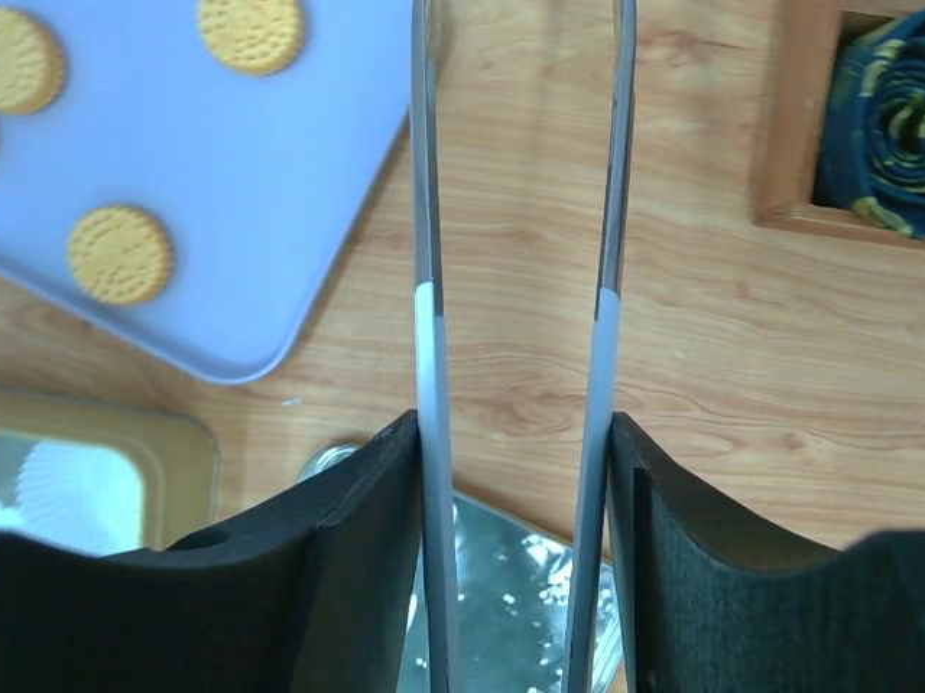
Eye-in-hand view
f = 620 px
Question: Jaw opening for the cookie at (x=120, y=249) (centimeters)? Digits only.
Answer: 5.1

Question: Estimate how far the lilac tray at (x=247, y=155) lies from the cookie at (x=120, y=249) in the physical scene. Report lengths in centimeters. Digits only.
Answer: 7.6

Question: What is the depth value of the lilac tray at (x=247, y=155) (centimeters)? Digits only.
Answer: 30.4

Question: What depth does the camera see the cookie at (x=120, y=249) at (centimeters)? Digits only.
Answer: 30.0

